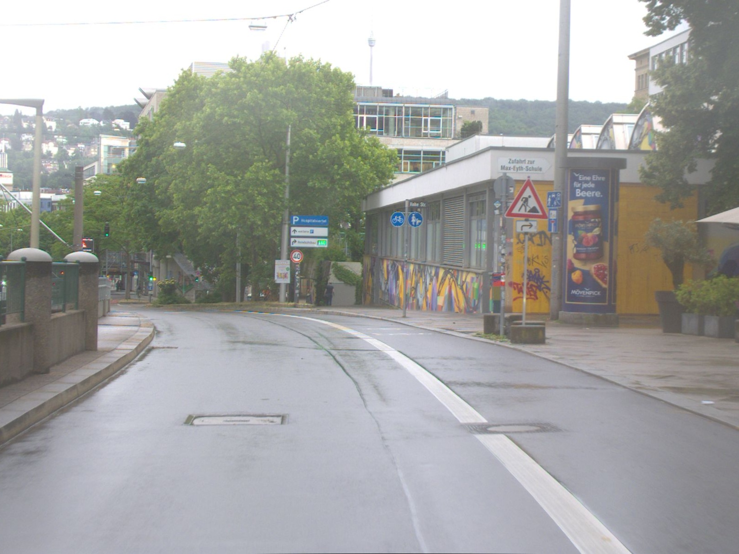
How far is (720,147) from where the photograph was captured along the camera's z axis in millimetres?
39563

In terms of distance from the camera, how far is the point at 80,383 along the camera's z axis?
16.7m

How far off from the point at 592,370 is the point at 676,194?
1972 centimetres

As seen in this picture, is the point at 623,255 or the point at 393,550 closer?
the point at 393,550

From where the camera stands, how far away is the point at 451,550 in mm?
8111

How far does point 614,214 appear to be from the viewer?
128 feet

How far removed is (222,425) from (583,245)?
25963mm

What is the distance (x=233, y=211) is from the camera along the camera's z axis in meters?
79.0

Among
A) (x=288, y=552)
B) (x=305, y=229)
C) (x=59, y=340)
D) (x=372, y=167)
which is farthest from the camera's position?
(x=372, y=167)

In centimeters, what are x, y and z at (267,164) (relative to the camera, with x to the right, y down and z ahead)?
(-509, -555, 7875)

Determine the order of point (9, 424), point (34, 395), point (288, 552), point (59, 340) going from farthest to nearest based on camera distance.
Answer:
point (59, 340), point (34, 395), point (9, 424), point (288, 552)

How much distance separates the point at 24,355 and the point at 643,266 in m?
29.5

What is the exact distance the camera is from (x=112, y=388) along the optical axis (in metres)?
18.9

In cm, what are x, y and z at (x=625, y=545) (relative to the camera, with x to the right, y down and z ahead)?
(132, 138, 817)

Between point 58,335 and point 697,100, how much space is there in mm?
24131

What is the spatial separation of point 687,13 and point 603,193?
4.85 metres

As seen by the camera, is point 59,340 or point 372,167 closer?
point 59,340

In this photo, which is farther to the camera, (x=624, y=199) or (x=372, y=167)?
(x=372, y=167)

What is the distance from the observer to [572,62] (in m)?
40.9

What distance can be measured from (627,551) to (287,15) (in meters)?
41.9

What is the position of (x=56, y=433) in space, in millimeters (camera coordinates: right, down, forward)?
(-2650, 1311, 13408)

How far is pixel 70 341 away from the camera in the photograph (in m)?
19.5

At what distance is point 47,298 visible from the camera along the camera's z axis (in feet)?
57.9
